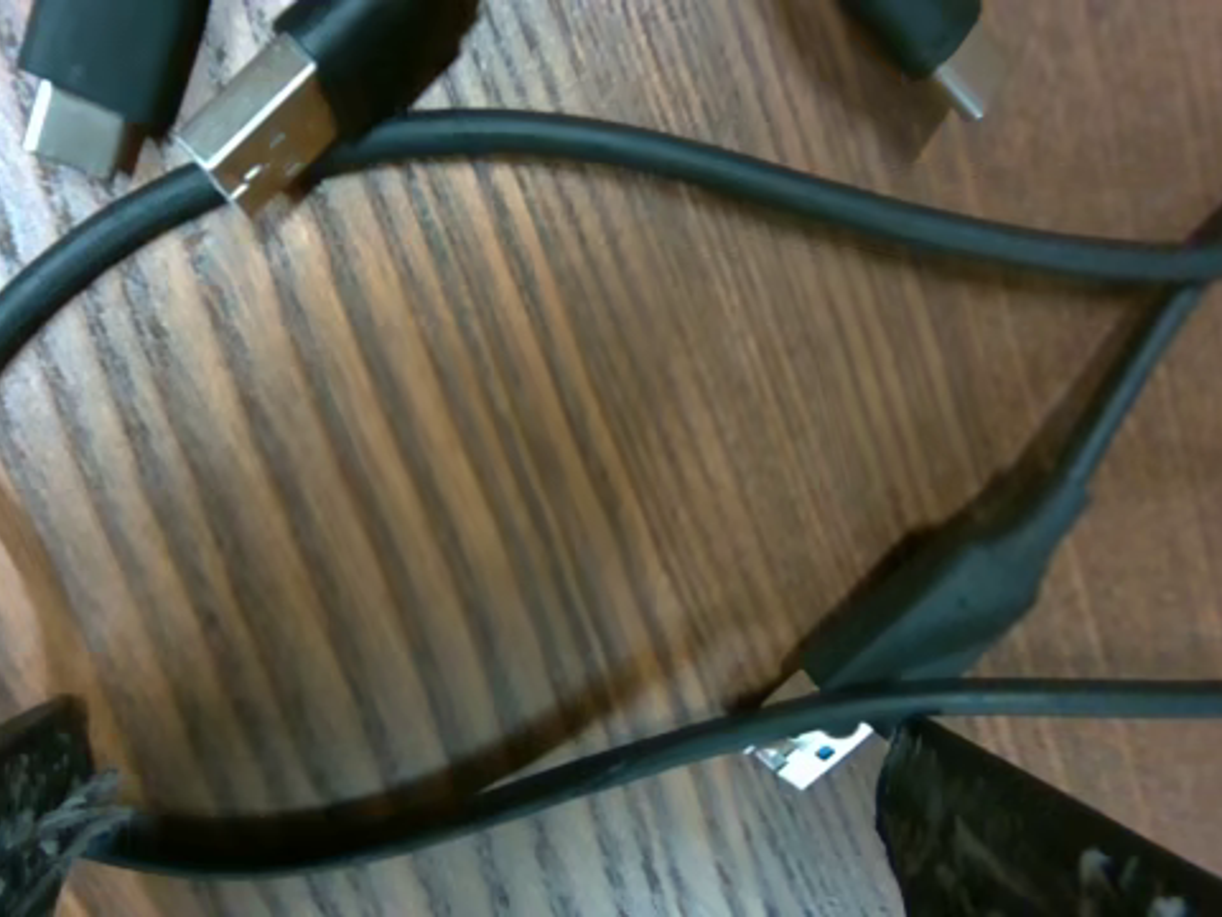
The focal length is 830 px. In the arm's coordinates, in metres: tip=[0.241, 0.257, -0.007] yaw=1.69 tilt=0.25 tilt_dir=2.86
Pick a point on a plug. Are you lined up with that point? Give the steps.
Plug: at (105, 49)
Where the gripper would land: (478, 697)
Offset right in the image ≈ -0.040 m
Offset up in the image ≈ 0.076 m
Image right, in the arm's axes = (cos(yaw), sin(yaw)) = (cos(1.69), sin(1.69)) = (-0.119, 0.993)
Image up, in the arm's axes = (-sin(yaw), cos(yaw)) = (-0.993, -0.119)
Move = offset right * image right + offset up * image up = -0.040 * (-0.119, 0.993) + 0.076 * (-0.993, -0.119) = (-0.071, -0.049) m
Goal = tip + move = (0.241, 0.257) + (-0.071, -0.049) = (0.170, 0.208) m
Distance to move = sqrt((-0.071)^2 + (-0.049)^2) = 0.086 m
Lined up (within 0.02 m)? 0.086 >= 0.02, so no
